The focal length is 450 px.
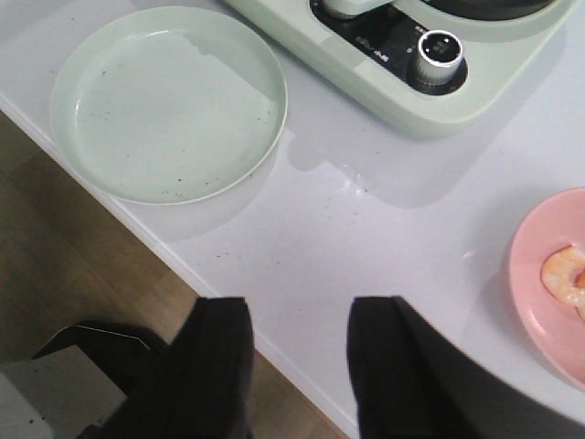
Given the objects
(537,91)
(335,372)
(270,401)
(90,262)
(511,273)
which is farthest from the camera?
(90,262)

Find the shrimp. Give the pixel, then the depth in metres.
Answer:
(567,273), 0.324 metres

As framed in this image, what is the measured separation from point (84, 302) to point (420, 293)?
3.200 feet

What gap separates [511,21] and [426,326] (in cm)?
33.4

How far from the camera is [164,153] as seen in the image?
0.36 m

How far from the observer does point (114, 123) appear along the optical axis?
0.37 meters

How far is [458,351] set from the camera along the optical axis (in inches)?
3.33

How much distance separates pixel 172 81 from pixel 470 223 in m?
0.27

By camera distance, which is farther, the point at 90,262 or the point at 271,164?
the point at 90,262

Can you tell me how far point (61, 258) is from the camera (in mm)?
1130

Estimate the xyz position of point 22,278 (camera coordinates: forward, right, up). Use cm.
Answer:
(110.7, -65.1, -16.9)

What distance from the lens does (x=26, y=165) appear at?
3.995ft

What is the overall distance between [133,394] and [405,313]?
0.188 ft

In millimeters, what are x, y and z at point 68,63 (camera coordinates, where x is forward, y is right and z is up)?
(368, -179, 118)

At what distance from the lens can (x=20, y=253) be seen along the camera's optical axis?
3.708ft

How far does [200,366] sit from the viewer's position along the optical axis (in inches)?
3.26

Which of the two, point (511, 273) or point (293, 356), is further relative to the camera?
point (293, 356)

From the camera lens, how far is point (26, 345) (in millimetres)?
1045
